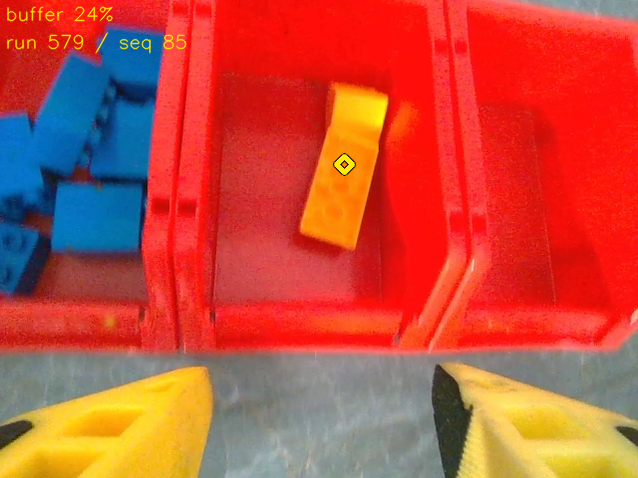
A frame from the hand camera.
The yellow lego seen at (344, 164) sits 15.3 centimeters from the gripper's fingertips.
